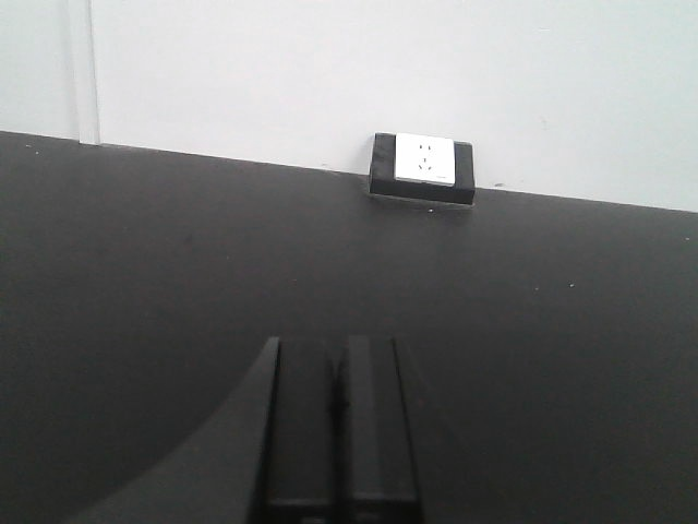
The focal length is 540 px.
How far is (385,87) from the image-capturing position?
2.598ft

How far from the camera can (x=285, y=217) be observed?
25.62 inches

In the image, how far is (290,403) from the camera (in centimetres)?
9.5

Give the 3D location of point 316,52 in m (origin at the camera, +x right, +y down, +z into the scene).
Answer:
(-0.027, -0.266, 0.774)

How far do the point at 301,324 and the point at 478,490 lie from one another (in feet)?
1.24

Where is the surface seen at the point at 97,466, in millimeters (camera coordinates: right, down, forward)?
(-130, 125, 297)

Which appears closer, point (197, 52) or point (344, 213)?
point (344, 213)

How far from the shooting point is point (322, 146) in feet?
2.73

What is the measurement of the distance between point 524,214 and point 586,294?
21.9 centimetres

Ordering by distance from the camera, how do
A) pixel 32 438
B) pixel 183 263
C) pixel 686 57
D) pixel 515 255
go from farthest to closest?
pixel 686 57, pixel 515 255, pixel 183 263, pixel 32 438

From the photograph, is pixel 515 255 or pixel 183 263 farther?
pixel 515 255

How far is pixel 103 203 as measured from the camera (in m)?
0.63

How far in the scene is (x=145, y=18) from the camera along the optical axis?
76.1cm

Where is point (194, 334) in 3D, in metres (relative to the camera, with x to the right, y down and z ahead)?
(-0.109, 0.074, 0.416)

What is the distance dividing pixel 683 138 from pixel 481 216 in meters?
0.35

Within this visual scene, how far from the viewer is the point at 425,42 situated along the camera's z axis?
30.03 inches

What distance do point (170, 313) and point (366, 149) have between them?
47.8 cm

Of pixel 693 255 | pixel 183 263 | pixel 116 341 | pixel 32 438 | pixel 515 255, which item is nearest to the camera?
pixel 32 438

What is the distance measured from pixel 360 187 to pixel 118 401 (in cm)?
50.8

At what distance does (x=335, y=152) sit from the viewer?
0.84 meters

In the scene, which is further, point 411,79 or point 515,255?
point 411,79

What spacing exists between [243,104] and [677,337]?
62.2 cm

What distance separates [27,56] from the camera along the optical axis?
784mm
